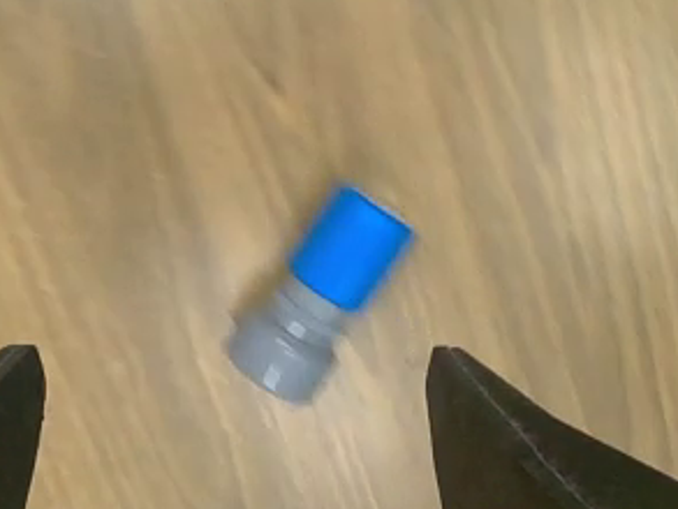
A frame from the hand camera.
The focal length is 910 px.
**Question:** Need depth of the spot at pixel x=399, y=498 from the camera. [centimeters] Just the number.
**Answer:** 31.4

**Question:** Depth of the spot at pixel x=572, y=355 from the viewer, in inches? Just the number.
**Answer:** 11.9

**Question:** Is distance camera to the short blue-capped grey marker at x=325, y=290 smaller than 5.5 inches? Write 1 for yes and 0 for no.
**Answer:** 0

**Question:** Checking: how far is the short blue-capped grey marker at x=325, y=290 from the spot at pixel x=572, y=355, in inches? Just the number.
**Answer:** 3.6

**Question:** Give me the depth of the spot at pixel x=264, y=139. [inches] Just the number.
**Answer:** 11.2

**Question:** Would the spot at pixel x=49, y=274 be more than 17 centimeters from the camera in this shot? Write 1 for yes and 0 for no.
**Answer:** 1

